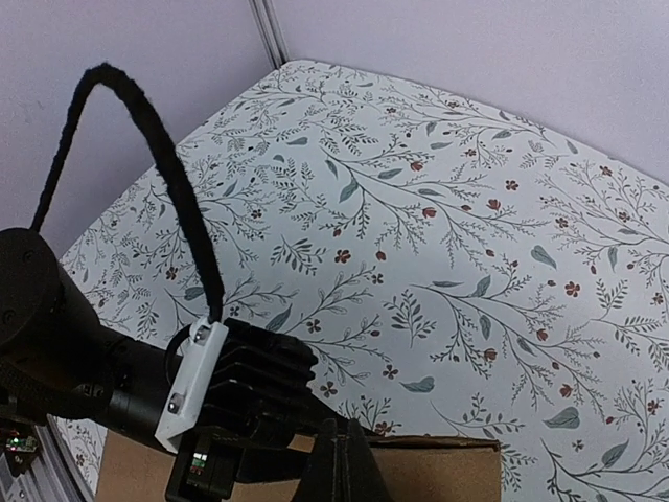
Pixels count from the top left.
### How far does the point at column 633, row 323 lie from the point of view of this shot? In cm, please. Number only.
25.6

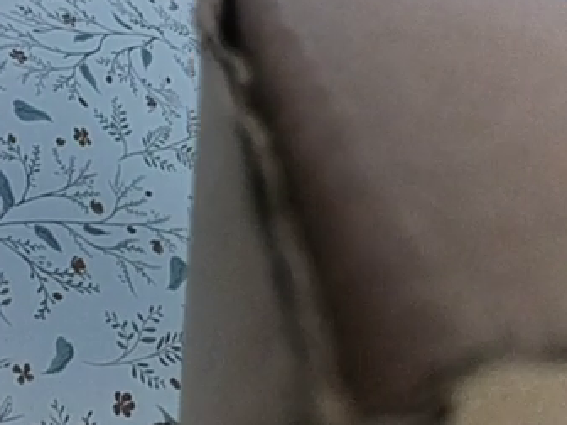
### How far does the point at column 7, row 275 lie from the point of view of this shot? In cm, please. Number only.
30.5

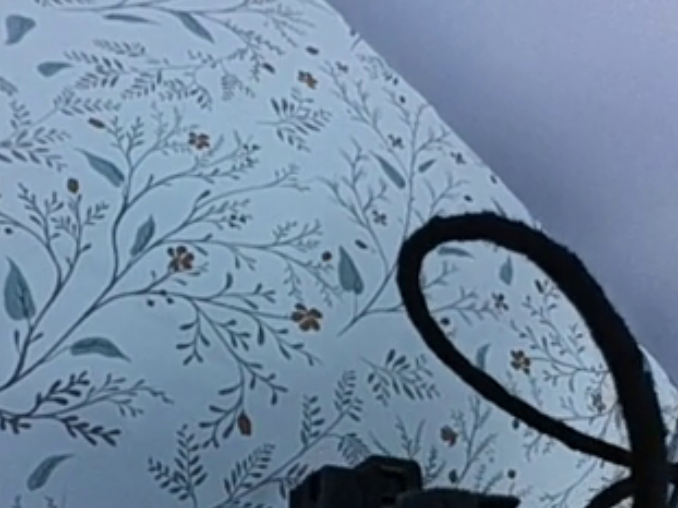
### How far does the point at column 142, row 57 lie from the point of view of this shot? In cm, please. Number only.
45.4

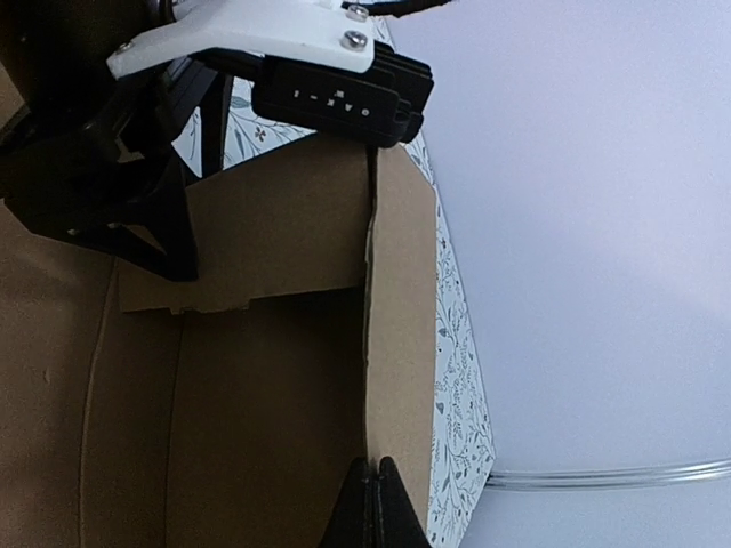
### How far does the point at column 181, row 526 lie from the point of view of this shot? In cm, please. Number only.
19.4

